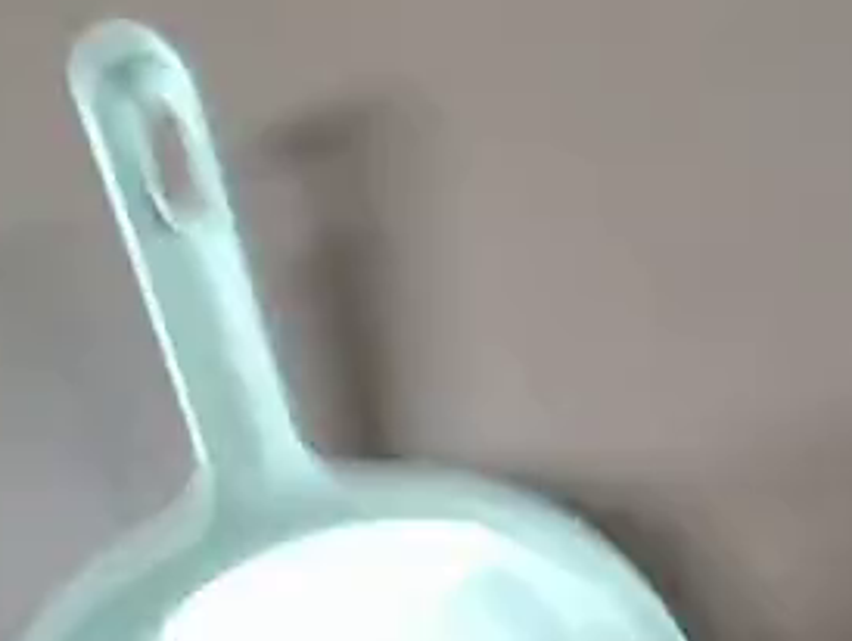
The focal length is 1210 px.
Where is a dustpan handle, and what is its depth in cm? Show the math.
Location: (141, 107)
Edge pixels: (140, 281), (243, 246)
Span in pixels = sqrt((243 - 140)**2 + (281 - 246)**2) = 109 px
Physical span ~ 2.9 cm
Distance from the camera = focal length * physical span / span in pixels = 1210 * 2.9 / 109 = 32.2 cm
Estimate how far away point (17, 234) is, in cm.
40.0
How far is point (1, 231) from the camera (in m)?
0.40
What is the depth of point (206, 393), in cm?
33.3
